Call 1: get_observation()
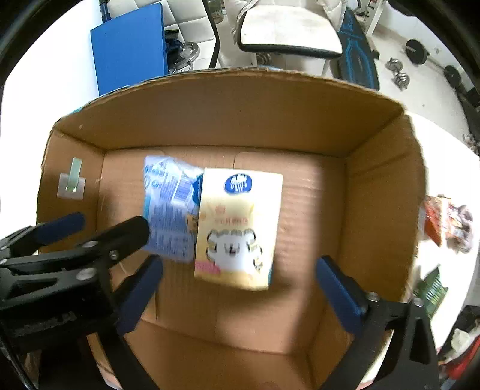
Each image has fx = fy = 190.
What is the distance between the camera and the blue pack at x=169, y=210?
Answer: It's 15.9 cm away.
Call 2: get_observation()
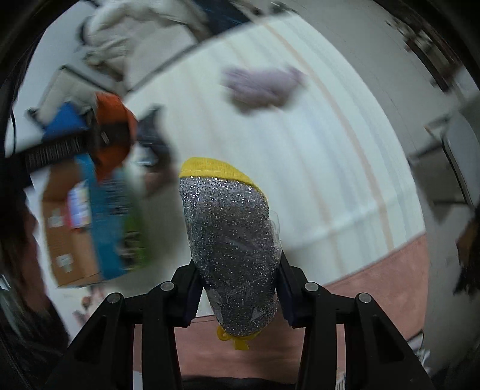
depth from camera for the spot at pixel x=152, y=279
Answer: It's about 30.7 cm away.
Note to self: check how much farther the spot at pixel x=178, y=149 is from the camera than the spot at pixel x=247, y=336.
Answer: Depth difference is 18.4 cm.
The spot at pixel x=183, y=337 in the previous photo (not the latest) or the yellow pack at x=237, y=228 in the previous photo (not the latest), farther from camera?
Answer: I'd go with the spot at pixel x=183, y=337 in the previous photo (not the latest).
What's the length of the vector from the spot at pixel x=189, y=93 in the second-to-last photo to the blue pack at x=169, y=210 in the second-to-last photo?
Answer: About 10.2 cm apart.
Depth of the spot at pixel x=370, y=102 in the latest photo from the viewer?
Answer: About 20.1 cm.
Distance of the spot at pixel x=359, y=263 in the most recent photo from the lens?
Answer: It's about 21.8 cm away.
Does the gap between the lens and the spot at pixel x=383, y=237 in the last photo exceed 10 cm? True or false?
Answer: True
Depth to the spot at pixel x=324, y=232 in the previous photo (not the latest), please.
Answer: It's 17.1 cm away.
